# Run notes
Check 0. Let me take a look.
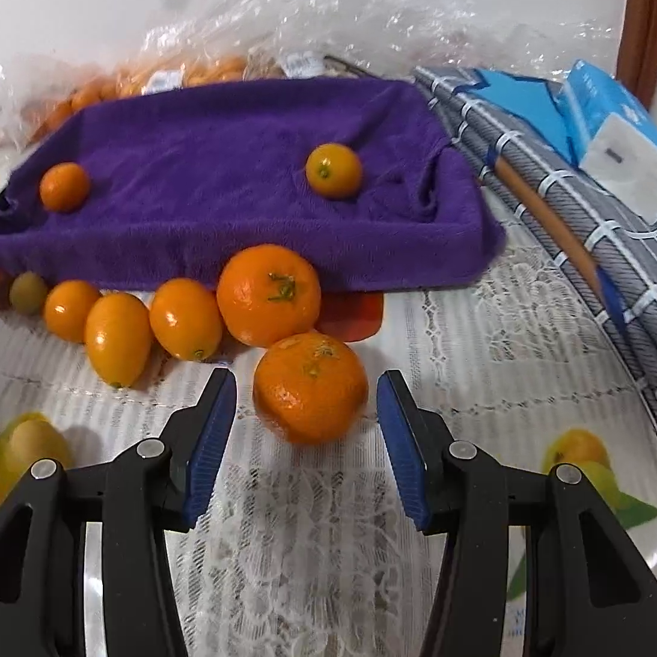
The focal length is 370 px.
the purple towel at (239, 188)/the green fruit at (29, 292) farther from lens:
purple towel
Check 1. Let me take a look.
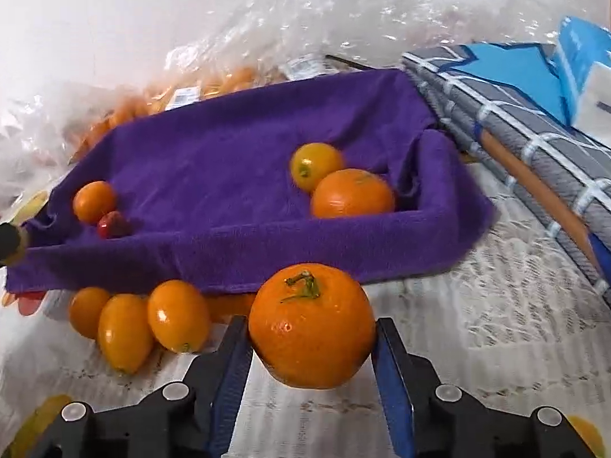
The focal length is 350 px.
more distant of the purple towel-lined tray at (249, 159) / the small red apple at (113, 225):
purple towel-lined tray
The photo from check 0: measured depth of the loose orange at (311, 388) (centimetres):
11.7
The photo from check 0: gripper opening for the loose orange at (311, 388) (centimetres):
4.0
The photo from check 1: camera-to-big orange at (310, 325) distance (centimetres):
10.0
